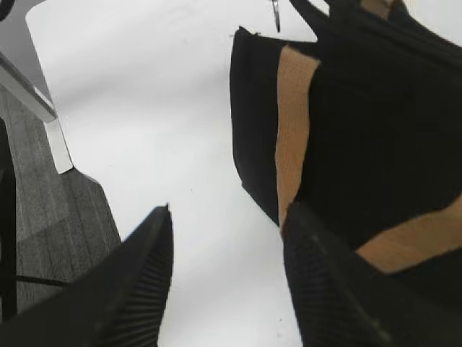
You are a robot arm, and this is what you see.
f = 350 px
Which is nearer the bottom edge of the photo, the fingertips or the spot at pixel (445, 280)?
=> The spot at pixel (445, 280)
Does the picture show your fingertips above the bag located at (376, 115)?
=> No
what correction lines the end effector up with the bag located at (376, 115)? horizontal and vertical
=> Right 92 mm; up 8 mm
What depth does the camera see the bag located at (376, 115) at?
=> ~217 mm
